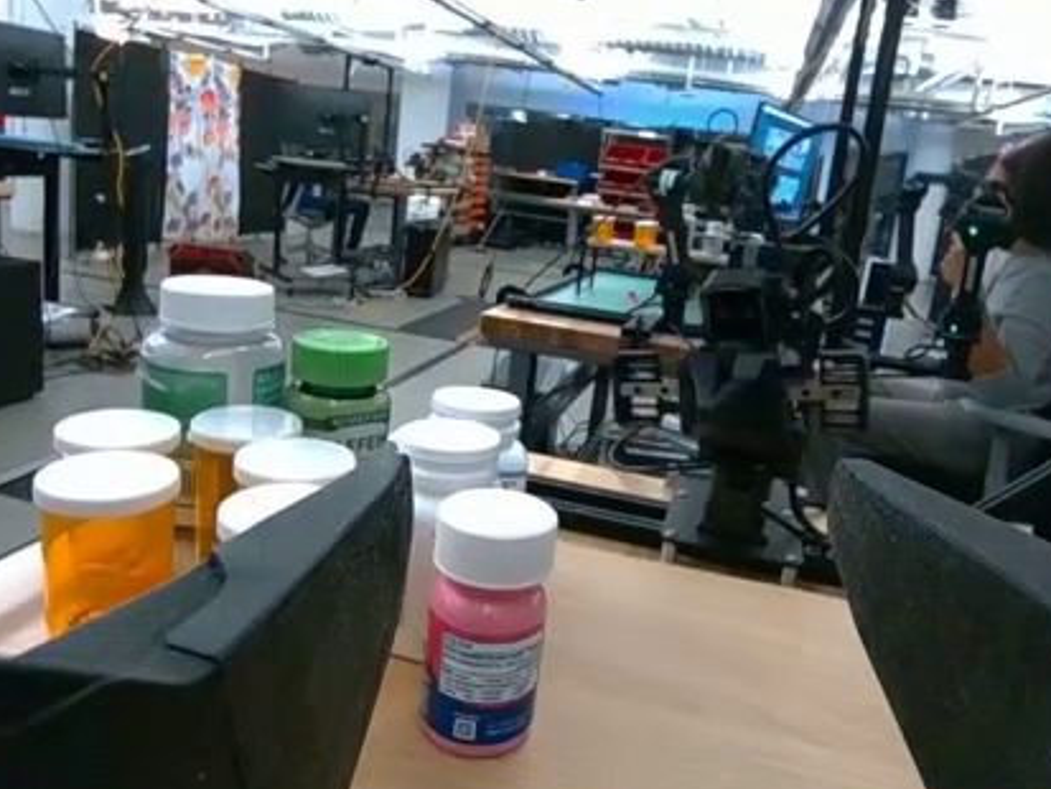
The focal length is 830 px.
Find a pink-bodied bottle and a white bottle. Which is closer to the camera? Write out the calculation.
Pink-bodied bottle: at (497, 523), depth ≈ 25.5 cm
White bottle: at (474, 403), depth ≈ 35.8 cm
Compare the depths: 25.5 < 35.8
Closer: pink-bodied bottle
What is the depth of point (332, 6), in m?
4.59
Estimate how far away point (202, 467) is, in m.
0.34
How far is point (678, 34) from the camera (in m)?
4.46
